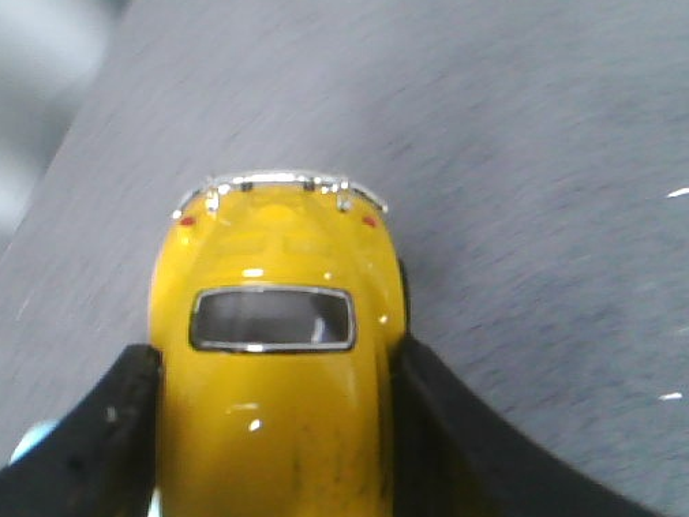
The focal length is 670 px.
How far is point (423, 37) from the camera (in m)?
0.349
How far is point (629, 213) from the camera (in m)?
0.294
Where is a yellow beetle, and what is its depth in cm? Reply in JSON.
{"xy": [279, 298], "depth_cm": 10.7}
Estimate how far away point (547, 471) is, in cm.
7.9
